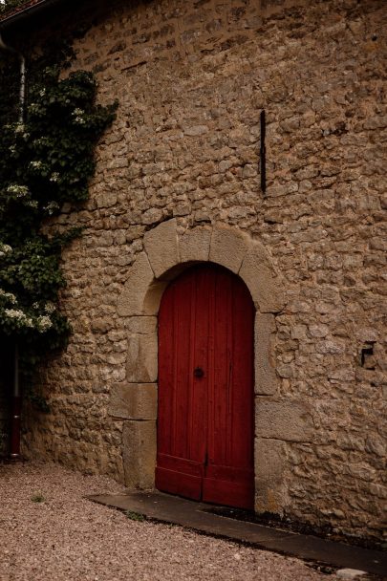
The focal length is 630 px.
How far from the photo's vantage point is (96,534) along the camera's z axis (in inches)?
172

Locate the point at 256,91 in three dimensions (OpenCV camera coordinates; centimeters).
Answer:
(51, -160, 508)

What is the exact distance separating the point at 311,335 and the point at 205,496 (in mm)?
1741

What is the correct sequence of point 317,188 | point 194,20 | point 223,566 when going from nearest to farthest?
1. point 223,566
2. point 317,188
3. point 194,20

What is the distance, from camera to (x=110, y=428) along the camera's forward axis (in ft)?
19.4

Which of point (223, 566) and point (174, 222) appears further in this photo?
point (174, 222)

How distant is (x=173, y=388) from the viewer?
5699mm

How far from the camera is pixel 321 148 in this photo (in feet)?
15.4

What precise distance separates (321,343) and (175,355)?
5.15ft

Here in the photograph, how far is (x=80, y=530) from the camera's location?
4.45 metres

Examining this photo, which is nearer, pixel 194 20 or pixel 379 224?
pixel 379 224

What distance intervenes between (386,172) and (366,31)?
3.44ft

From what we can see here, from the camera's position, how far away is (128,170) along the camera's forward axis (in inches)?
235

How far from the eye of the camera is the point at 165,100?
5719 millimetres

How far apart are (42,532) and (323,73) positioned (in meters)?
3.88

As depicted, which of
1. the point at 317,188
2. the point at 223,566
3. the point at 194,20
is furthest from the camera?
the point at 194,20

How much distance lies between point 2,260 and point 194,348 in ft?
7.33

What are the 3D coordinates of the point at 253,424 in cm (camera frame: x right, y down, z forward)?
(49, 109, 512)

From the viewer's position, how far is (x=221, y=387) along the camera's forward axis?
537 cm

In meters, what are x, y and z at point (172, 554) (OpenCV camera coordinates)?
(-0.13, 1.67, 3.99)

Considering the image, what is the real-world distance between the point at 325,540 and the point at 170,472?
1.72m

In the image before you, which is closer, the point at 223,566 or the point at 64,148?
the point at 223,566

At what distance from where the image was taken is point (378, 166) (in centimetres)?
440
